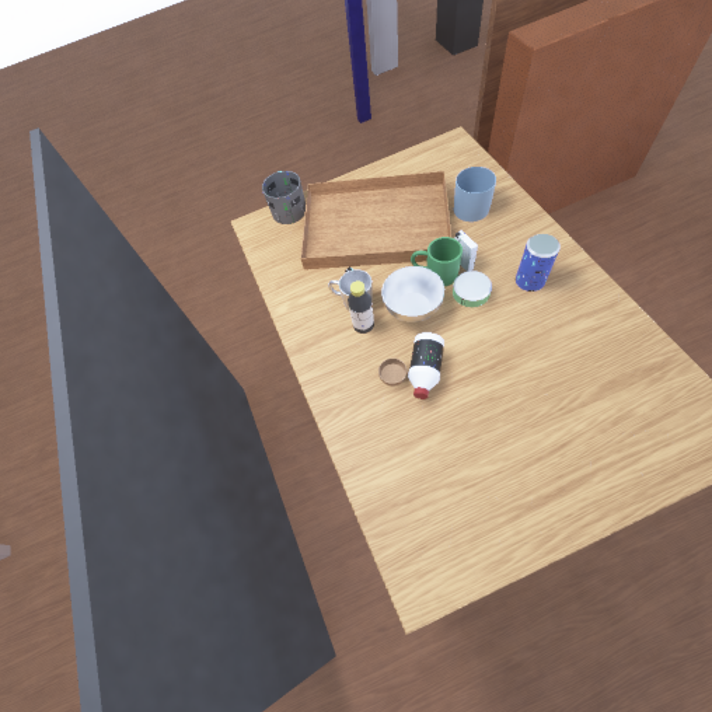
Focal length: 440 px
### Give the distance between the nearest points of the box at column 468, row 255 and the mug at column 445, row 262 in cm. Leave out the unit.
1.4

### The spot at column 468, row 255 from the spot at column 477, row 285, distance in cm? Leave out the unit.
7.5

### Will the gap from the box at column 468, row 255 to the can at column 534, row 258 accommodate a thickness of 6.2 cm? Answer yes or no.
yes

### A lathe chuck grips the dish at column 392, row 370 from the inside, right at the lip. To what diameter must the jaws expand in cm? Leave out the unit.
5.8

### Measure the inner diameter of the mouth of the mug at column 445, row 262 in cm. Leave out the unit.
6.9

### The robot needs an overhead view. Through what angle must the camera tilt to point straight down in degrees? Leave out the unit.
30

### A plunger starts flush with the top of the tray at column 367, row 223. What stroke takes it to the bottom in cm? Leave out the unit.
4.0

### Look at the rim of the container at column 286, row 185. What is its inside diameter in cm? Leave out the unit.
10.0

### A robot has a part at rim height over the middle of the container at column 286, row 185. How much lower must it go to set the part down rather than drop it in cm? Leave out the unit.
8.5

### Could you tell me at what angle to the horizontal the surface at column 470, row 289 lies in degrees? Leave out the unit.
1

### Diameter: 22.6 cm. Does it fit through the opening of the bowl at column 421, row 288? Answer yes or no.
no

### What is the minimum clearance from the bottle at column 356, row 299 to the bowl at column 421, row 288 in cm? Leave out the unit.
2.8

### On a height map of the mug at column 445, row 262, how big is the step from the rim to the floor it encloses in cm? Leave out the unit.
8.6

